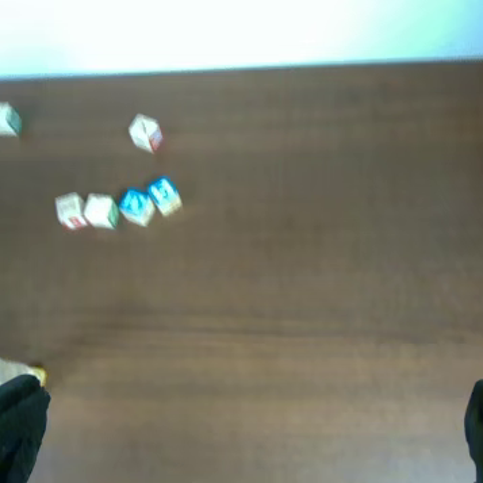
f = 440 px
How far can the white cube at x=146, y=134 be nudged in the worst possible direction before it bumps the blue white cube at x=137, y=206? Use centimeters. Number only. 8.2
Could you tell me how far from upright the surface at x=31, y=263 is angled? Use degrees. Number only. 90
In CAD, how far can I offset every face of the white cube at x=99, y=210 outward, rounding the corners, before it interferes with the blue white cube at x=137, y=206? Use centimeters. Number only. 0.9
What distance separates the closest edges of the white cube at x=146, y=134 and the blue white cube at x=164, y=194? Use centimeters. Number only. 6.8
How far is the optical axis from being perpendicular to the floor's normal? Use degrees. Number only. 67
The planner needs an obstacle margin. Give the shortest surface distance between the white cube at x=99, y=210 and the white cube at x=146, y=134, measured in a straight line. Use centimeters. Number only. 9.6
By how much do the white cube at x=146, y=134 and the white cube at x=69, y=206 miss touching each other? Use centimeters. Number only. 10.9
